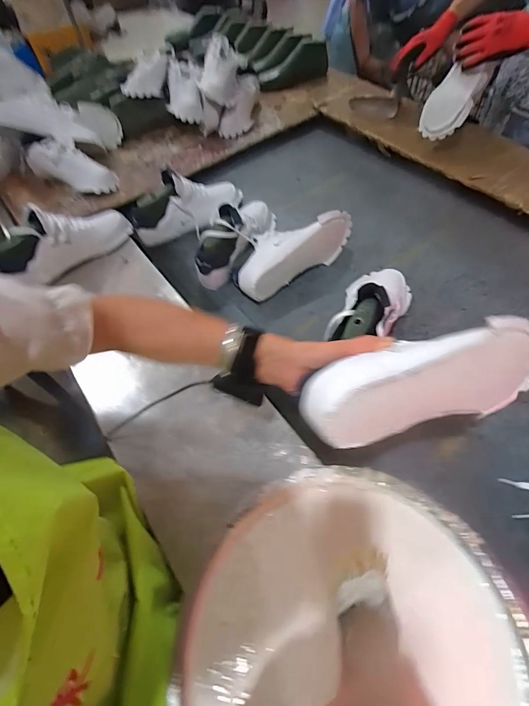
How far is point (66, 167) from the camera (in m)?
0.876
